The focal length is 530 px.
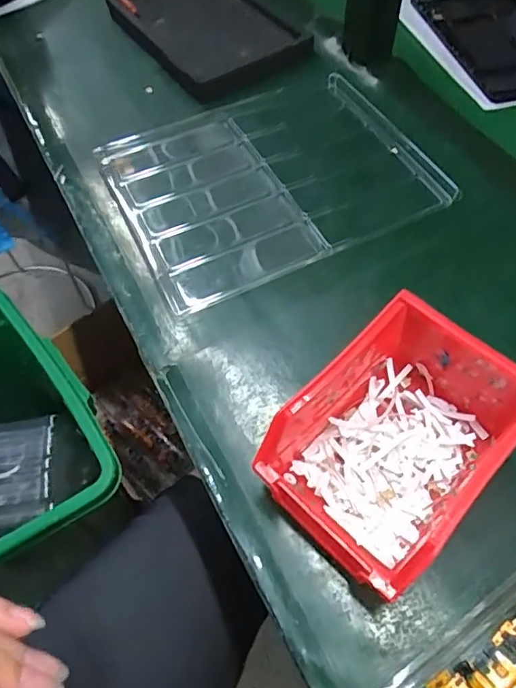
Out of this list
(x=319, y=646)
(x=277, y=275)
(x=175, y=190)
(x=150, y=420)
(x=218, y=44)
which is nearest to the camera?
(x=319, y=646)

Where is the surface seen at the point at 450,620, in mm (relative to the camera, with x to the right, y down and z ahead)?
(107, 153, 295)

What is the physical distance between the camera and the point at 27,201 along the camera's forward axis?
899 mm

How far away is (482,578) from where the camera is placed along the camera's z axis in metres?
0.306

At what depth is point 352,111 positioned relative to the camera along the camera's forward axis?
0.556 metres

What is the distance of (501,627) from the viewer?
0.290m

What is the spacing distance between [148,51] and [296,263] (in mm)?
382

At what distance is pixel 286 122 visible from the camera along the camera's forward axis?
0.553 metres

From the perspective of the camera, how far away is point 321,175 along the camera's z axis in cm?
50.1

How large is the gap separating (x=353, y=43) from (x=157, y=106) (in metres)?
0.239

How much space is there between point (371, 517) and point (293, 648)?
84 millimetres

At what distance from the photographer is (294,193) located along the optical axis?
1.593 ft

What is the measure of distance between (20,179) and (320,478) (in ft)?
2.687

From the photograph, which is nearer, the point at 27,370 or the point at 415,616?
the point at 415,616

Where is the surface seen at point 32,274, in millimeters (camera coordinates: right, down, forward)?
(-624, -193, 1467)

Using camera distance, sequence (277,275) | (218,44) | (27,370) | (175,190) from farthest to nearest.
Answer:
1. (27,370)
2. (218,44)
3. (175,190)
4. (277,275)

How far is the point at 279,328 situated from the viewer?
0.407 m

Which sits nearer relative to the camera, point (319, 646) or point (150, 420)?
point (319, 646)

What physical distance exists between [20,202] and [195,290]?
0.625 m

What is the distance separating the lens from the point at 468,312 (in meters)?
0.412

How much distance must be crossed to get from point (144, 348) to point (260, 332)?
0.088m

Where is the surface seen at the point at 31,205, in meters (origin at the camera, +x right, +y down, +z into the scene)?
(-0.389, -0.238, 0.907)

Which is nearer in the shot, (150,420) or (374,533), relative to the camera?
(374,533)
